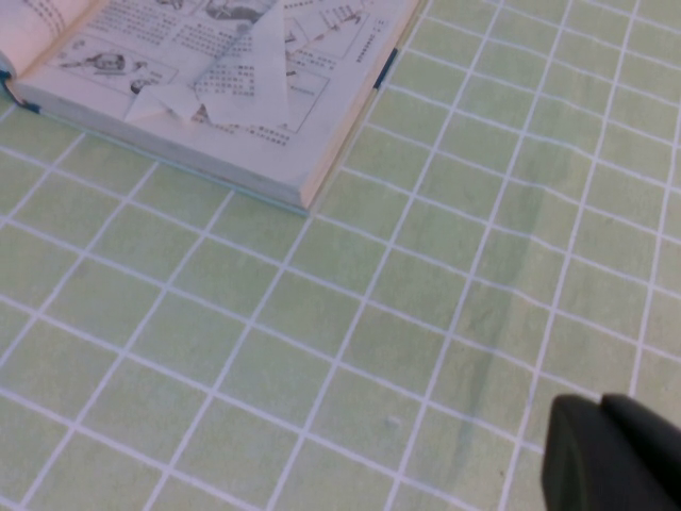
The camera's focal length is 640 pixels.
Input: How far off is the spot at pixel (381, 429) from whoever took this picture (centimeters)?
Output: 31.1 cm
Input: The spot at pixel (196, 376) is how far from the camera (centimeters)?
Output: 31.5 cm
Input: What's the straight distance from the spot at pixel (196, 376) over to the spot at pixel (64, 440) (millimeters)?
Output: 64 mm
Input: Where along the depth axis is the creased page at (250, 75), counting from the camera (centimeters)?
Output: 39.5 cm
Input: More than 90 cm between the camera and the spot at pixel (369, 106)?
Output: nope
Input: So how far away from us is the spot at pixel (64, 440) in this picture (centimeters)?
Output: 29.4 cm
